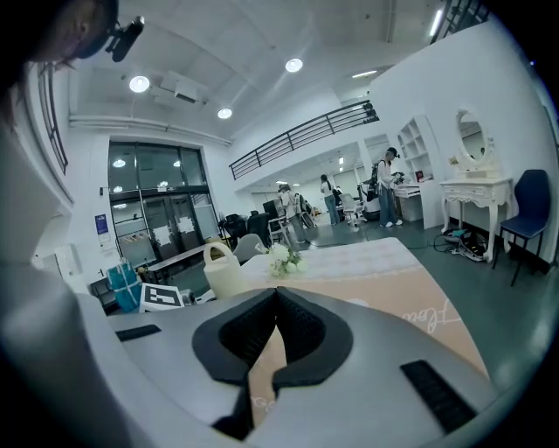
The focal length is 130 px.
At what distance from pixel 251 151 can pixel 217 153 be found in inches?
65.79

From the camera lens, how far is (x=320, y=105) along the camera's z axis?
12.121 feet

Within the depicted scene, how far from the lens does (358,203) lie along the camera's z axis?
3.218 m

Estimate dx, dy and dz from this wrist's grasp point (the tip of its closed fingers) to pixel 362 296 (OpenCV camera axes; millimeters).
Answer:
(202, 114, 139)

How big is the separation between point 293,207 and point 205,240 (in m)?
3.680

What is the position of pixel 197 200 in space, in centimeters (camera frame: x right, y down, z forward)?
(-310.8, -85.8, 471.0)

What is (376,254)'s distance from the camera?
0.383 meters

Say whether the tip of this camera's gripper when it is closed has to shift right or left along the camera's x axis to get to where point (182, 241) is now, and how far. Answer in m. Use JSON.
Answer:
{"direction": "left", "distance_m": 3.208}

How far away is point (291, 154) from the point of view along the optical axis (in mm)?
4461

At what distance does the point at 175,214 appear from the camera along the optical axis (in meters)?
3.887

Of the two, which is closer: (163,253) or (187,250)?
(163,253)

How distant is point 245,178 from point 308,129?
322.1cm

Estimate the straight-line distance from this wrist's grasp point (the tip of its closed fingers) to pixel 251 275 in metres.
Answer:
0.467

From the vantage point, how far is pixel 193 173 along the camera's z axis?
4691 millimetres

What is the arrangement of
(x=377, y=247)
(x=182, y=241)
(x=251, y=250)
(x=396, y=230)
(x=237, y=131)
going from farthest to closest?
(x=237, y=131) → (x=182, y=241) → (x=396, y=230) → (x=251, y=250) → (x=377, y=247)

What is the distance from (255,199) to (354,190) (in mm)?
5587

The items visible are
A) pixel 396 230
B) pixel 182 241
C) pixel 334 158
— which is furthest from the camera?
pixel 334 158

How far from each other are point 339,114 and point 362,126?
94.7 cm

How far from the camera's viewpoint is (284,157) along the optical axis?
4600 mm

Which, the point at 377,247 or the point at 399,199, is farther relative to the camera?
the point at 399,199

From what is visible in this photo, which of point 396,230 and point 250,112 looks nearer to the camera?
point 396,230

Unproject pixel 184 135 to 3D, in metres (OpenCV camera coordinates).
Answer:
(-3.670, -3.483, 4.052)

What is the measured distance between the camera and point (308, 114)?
3945 mm

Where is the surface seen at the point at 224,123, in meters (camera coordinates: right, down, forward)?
(-2.294, -4.289, 4.723)

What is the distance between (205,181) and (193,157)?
46.75 inches

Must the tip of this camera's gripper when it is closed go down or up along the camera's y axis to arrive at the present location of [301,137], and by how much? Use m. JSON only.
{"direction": "up", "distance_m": 3.118}

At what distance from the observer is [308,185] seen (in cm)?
714.8
